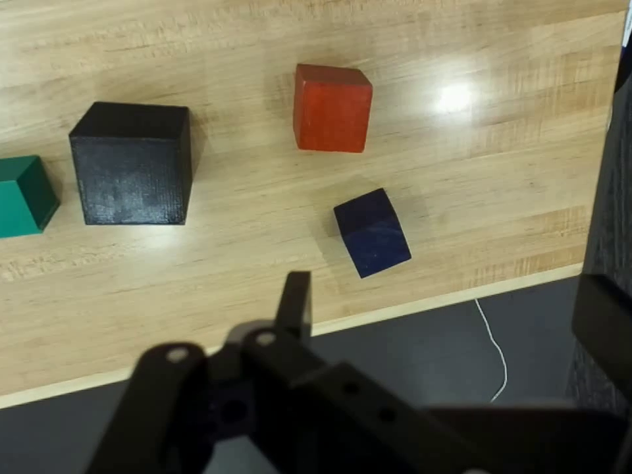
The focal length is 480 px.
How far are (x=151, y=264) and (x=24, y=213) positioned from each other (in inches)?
4.54

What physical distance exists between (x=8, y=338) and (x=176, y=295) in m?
0.159

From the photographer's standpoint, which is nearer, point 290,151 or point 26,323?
point 290,151

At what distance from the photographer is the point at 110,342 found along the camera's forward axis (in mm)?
497

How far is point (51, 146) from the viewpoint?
385mm

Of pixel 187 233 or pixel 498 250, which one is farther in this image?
pixel 498 250

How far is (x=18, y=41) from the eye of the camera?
1.129 ft

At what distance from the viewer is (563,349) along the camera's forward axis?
2.145 m

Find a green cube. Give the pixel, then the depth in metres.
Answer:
(3, 198), 0.355 metres

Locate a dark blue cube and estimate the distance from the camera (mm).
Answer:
(372, 233), 407 mm

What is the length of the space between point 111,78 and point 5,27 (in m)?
0.067

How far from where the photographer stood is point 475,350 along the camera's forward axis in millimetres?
2058

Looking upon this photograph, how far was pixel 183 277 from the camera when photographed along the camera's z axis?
0.465 m

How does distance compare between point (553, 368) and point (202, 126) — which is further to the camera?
point (553, 368)

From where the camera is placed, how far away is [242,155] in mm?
405

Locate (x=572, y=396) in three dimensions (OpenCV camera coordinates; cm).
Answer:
(130.2, 81.2, 235.4)

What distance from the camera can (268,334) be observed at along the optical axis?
115 millimetres

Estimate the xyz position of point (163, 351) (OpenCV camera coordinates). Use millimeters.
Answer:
(-33, 25, 107)

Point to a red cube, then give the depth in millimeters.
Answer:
(334, 108), 338 millimeters

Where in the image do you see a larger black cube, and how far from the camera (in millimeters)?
[132,172], 328 millimeters

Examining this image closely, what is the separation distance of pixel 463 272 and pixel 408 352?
158.0 cm
